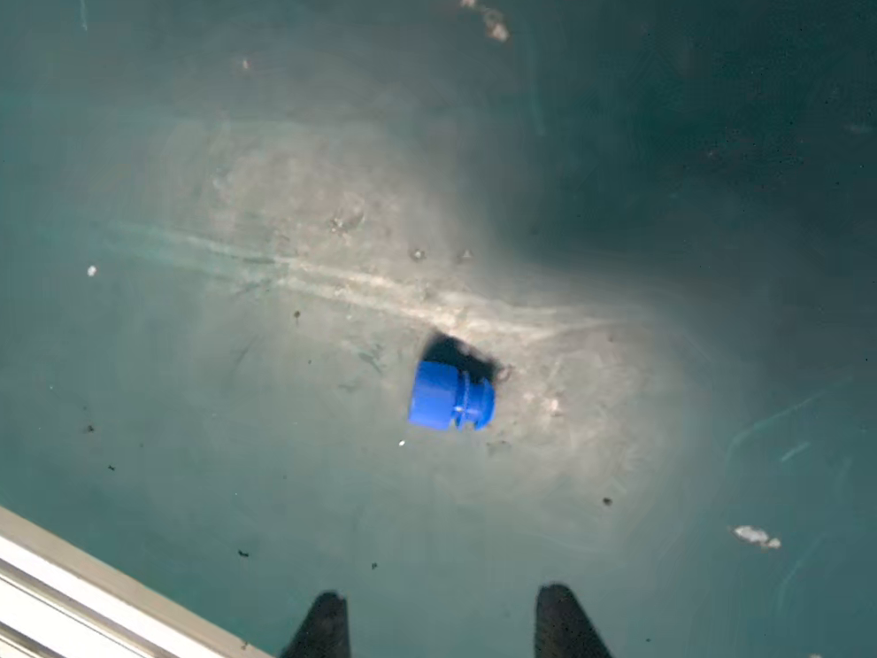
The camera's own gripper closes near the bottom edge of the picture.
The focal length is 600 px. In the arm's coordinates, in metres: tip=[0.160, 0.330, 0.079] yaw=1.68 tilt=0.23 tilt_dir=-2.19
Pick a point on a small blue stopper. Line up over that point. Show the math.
Small blue stopper: pixel (449, 402)
Going straight down, the gripper lands at: (473, 431)
Gap right in the image ≈ -0.005 m
Gap up in the image ≈ 0.009 m
Image right, in the arm's axes = (cos(yaw), sin(yaw)) = (cos(1.68), sin(1.68)) = (-0.109, 0.994)
Image up, in the arm's axes = (-sin(yaw), cos(yaw)) = (-0.994, -0.109)
Move = gap right · image right + gap up · image up = -0.005 · (-0.109, 0.994) + 0.009 · (-0.994, -0.109) = (-0.008, -0.006) m
Goal = tip + move = (0.160, 0.330) + (-0.008, -0.006) = (0.152, 0.324) m
Length of the move = √((-0.008)² + (-0.006)²) = 0.010 m
Lined up to begin with (within 0.02 m)? 0.010 < 0.02, so yes
